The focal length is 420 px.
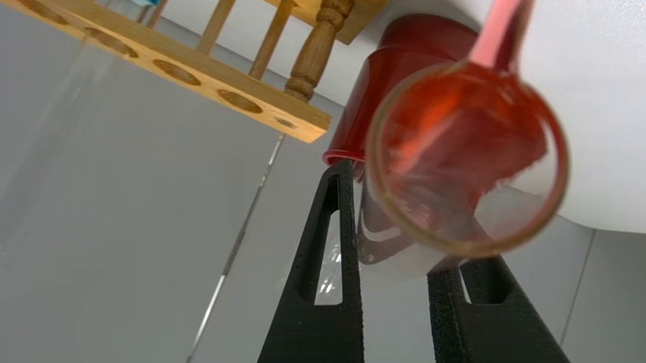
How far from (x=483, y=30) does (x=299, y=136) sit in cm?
11.2

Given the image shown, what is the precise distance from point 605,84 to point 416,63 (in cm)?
10.8

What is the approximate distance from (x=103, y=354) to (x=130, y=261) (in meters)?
0.084

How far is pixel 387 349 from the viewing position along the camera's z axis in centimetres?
44.8

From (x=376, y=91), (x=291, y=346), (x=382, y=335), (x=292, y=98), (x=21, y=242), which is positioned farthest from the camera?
(x=382, y=335)

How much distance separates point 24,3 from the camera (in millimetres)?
185

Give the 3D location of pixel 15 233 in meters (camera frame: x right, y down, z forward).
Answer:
(-0.250, 0.043, 0.360)

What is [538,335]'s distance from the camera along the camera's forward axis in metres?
0.071

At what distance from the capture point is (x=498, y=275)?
85 mm

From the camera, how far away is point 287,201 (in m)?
0.418

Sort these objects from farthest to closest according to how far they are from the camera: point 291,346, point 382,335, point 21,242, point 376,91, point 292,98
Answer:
1. point 382,335
2. point 21,242
3. point 376,91
4. point 292,98
5. point 291,346

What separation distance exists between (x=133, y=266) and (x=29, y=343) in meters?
0.099

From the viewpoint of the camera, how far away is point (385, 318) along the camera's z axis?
447 millimetres

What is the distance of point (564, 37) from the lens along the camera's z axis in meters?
0.199

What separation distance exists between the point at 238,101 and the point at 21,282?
28.2cm

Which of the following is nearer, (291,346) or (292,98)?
(291,346)

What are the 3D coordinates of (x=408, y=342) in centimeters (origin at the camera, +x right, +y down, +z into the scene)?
(9.4, 17.7, 45.5)

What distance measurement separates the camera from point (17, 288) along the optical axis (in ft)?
1.182

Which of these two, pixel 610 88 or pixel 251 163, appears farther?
pixel 251 163

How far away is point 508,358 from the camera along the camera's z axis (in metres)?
0.068

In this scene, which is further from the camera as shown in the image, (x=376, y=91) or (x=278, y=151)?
(x=278, y=151)

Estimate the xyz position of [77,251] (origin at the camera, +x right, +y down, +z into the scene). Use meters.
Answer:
(-0.208, 0.059, 0.371)

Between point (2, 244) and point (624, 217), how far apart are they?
0.578 metres
